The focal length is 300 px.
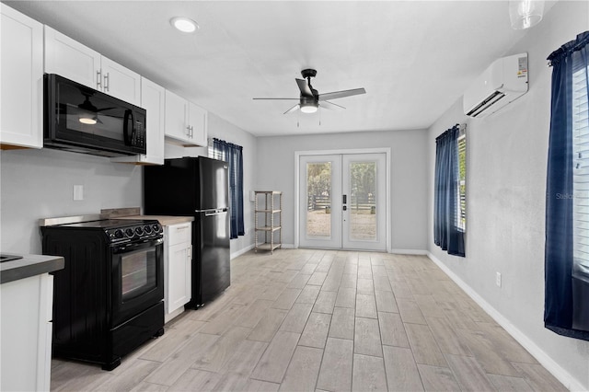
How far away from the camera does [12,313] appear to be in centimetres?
141

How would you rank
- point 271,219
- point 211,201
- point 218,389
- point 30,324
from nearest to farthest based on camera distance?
1. point 30,324
2. point 218,389
3. point 211,201
4. point 271,219

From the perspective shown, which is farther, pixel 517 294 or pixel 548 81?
pixel 517 294

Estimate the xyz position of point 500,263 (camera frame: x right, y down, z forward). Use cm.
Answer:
(200, 66, 294)

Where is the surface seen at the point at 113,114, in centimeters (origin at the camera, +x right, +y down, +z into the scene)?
(-150, -68, 250)

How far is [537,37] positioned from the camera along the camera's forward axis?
2.35m

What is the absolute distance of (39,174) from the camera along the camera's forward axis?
7.72 ft

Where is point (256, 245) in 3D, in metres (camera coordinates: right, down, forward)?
(-0.79, 1.02, 6.23)

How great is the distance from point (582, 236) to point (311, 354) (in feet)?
6.43

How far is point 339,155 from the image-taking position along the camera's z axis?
6.51 m

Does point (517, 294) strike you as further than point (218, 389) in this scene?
Yes

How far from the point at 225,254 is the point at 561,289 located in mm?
3178

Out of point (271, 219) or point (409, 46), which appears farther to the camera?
point (271, 219)

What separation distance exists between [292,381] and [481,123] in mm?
3235

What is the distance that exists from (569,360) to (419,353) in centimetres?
91

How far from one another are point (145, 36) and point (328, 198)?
15.6ft

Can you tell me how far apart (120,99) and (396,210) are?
524cm

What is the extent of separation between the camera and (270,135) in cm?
675

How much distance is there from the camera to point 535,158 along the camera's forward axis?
7.67 feet

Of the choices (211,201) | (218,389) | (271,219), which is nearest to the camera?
(218,389)

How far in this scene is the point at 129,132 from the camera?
2670 millimetres

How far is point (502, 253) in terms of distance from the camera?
2877 mm

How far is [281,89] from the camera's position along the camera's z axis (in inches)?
147
